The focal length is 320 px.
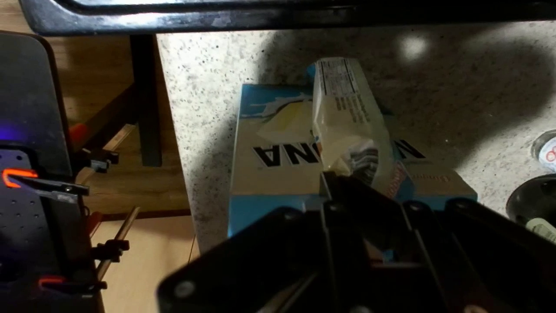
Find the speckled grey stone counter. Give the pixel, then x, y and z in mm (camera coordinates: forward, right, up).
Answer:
[195,108], at (356, -95, 54)

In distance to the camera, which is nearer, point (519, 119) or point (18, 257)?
point (519, 119)

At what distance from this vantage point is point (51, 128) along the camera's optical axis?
1.464ft

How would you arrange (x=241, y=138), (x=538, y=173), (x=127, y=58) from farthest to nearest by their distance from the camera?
(x=127, y=58) → (x=538, y=173) → (x=241, y=138)

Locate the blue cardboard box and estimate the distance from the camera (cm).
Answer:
[269, 173], 18.3 cm

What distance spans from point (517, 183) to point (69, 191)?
0.626 metres

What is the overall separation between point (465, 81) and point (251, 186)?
1.027 ft

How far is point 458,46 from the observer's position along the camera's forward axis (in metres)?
0.343

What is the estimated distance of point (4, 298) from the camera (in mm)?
574

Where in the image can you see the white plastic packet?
(349, 117)

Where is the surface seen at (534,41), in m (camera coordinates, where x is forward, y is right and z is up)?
(0.346, 0.275, 0.125)

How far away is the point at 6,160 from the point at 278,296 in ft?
1.682

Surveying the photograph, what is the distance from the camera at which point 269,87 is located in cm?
33.4

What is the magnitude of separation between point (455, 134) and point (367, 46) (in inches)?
6.45

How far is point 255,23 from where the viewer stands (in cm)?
26.8

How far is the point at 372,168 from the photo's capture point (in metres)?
0.174

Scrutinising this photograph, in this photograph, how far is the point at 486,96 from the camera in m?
0.373

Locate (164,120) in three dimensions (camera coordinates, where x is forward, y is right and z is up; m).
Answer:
(1.292, -0.470, 0.147)

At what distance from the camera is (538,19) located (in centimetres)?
28.2

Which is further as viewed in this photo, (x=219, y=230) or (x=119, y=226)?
(x=119, y=226)
